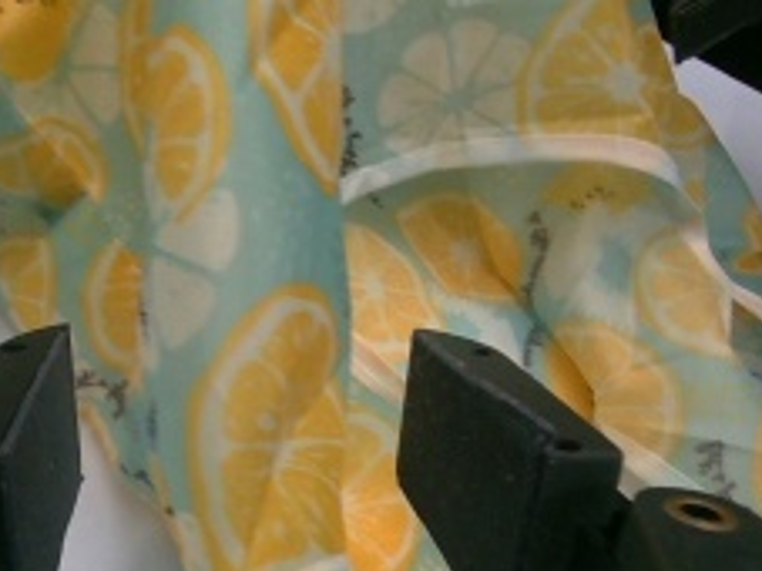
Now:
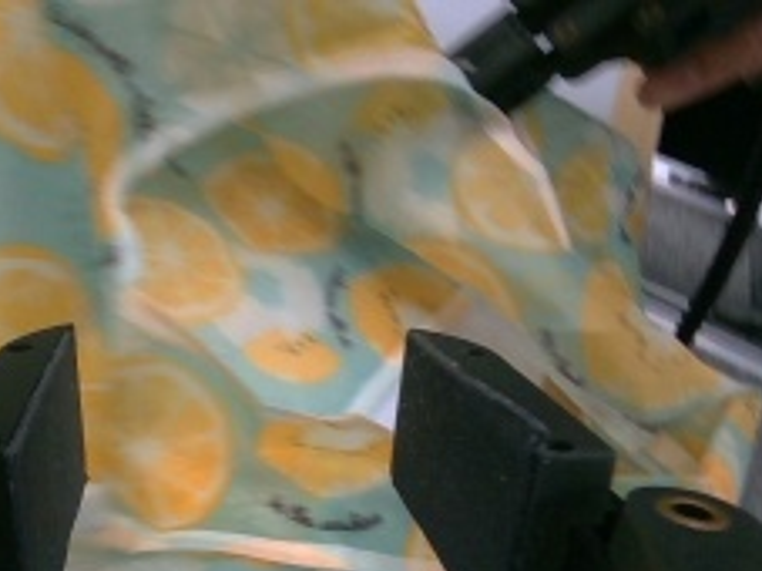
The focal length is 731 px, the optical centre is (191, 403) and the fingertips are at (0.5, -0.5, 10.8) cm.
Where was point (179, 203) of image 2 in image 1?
[382, 236]
